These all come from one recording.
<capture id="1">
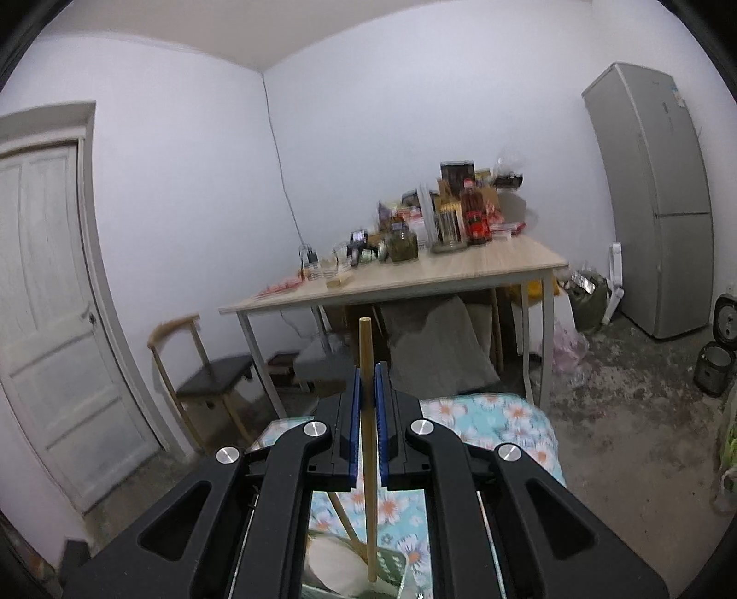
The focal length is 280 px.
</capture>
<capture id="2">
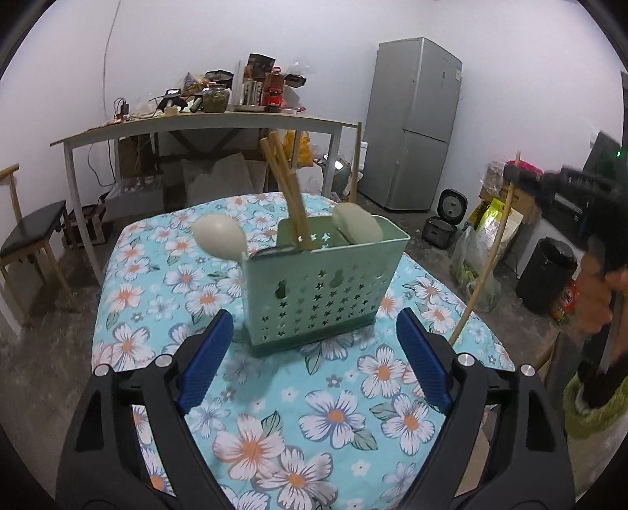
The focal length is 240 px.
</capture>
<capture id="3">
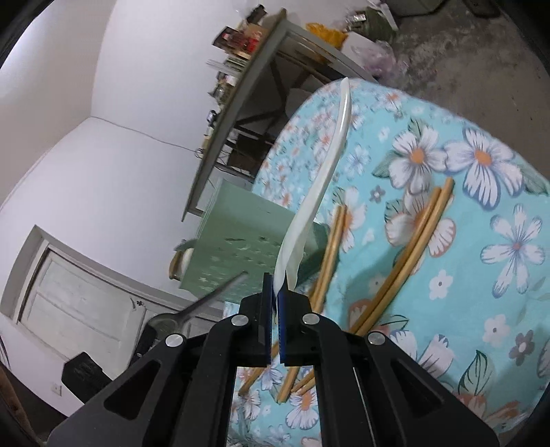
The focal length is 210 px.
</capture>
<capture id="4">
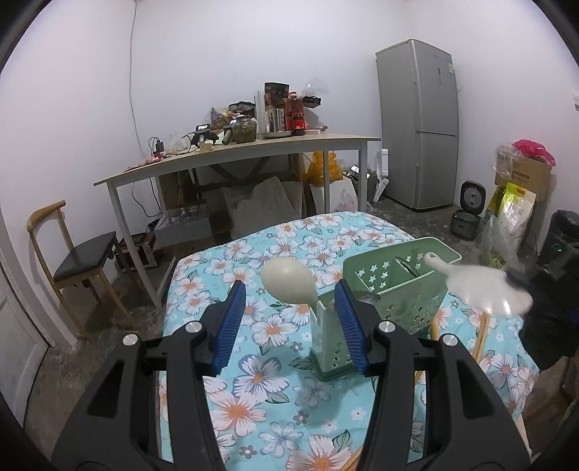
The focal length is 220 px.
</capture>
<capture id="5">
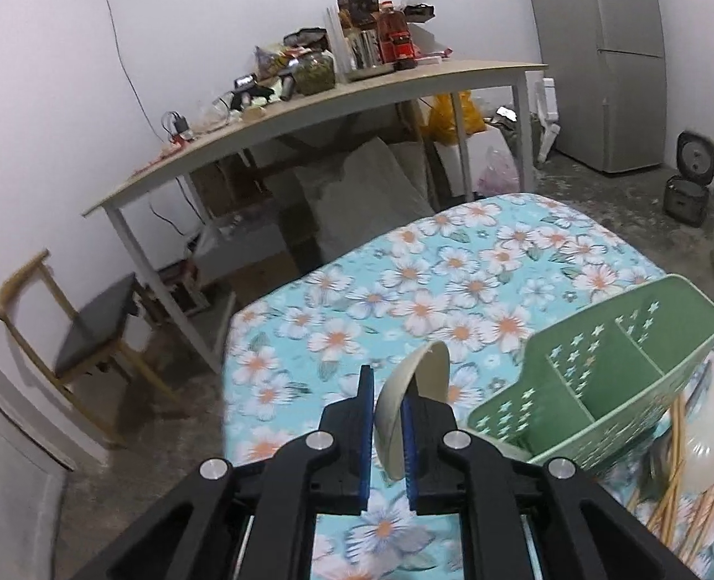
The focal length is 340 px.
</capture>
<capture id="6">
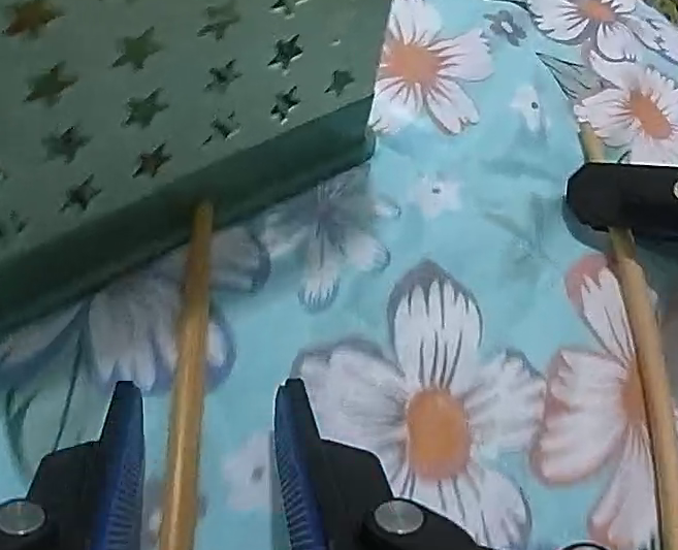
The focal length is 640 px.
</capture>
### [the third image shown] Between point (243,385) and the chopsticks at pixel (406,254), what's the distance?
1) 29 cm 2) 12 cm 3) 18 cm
1

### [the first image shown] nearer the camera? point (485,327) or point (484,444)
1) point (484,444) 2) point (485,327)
1

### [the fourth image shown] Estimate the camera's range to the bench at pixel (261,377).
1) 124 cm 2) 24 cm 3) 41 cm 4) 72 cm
2

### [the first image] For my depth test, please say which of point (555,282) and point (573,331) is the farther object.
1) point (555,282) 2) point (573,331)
1

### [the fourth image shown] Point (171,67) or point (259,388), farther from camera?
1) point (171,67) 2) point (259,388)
1

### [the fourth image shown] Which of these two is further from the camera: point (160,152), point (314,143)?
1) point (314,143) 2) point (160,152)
2

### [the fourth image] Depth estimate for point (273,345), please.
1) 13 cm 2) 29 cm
2

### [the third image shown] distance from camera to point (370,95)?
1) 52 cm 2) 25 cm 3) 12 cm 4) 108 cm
2

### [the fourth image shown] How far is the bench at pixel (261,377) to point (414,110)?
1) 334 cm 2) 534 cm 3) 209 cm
3

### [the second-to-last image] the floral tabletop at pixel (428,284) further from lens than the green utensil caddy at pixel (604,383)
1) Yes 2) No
1

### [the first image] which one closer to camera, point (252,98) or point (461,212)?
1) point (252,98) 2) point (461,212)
2

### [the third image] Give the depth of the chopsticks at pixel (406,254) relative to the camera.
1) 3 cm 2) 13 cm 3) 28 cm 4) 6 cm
2

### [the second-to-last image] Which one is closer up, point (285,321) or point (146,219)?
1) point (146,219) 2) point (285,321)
2

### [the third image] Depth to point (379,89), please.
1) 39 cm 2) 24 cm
2

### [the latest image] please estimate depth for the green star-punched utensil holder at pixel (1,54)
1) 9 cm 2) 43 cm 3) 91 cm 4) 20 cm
1

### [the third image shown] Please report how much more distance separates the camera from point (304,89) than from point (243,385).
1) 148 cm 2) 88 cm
2

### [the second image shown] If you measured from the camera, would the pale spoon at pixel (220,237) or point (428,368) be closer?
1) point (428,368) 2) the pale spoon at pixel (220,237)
1

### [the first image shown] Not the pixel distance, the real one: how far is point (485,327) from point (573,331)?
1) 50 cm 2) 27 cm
1

